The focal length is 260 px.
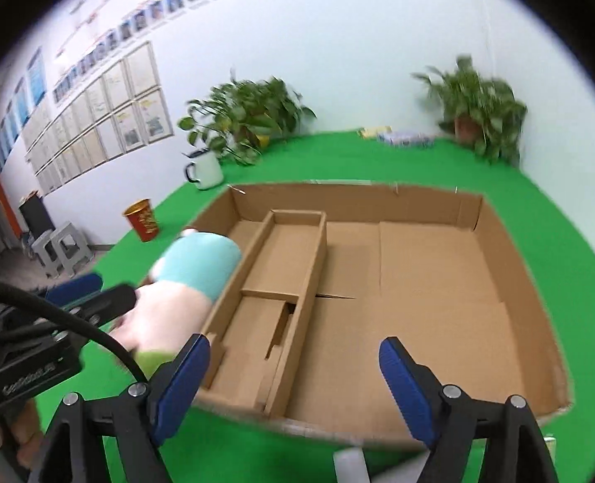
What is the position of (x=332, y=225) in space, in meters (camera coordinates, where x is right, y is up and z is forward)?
(0.056, 0.026, 0.399)

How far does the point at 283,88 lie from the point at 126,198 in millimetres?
1303

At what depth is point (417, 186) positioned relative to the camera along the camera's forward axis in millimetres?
334

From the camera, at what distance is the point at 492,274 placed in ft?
0.84

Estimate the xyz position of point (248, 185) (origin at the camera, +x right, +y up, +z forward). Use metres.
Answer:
(-0.081, 0.094, 0.408)

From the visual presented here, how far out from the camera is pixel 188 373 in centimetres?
8.1

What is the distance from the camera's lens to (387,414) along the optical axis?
163mm

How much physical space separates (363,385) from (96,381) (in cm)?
31.6

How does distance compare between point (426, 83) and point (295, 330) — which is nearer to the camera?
point (295, 330)

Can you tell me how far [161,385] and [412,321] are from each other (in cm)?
23.8

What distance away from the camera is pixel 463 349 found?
193mm

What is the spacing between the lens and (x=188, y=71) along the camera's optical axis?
92.9 cm

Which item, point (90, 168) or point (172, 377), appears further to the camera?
point (90, 168)

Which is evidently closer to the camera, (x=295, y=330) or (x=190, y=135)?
(x=295, y=330)

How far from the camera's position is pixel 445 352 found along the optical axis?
19.6cm

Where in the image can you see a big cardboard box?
(512,279)

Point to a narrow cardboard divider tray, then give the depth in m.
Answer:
(292, 266), 0.268 m

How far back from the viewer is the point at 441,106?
814mm

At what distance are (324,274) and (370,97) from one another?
0.89 metres
